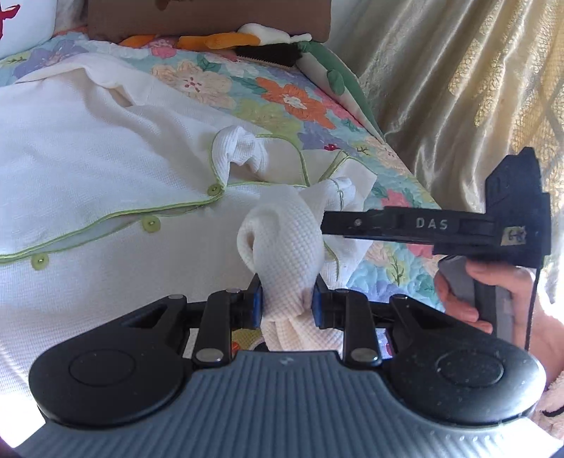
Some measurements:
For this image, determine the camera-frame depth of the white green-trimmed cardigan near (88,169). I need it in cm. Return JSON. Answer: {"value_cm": 19.8}
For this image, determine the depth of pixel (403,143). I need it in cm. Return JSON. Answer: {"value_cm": 84.4}
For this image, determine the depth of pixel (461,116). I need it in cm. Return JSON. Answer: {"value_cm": 63.8}
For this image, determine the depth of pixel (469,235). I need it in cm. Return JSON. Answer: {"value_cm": 13.7}
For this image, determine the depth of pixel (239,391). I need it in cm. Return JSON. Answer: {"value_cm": 4.9}
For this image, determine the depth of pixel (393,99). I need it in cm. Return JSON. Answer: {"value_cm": 83.4}
